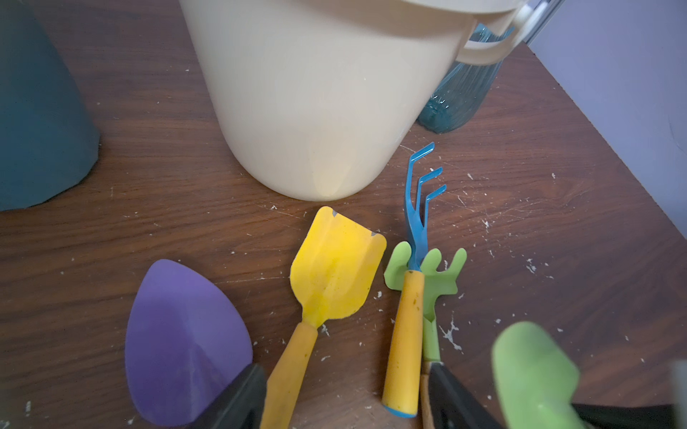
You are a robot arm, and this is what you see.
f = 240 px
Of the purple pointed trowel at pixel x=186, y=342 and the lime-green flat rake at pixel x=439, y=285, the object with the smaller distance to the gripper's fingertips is the purple pointed trowel.
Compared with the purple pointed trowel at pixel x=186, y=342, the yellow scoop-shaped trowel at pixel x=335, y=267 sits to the right in the photo.
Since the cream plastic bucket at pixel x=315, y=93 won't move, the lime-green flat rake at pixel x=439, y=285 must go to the left in the image to meet it.
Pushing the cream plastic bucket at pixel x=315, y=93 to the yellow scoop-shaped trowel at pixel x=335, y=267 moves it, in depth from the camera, farther
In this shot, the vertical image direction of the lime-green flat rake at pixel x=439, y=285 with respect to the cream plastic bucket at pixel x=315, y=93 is down.
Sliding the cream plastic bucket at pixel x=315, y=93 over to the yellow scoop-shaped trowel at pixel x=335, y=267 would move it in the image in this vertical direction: down.
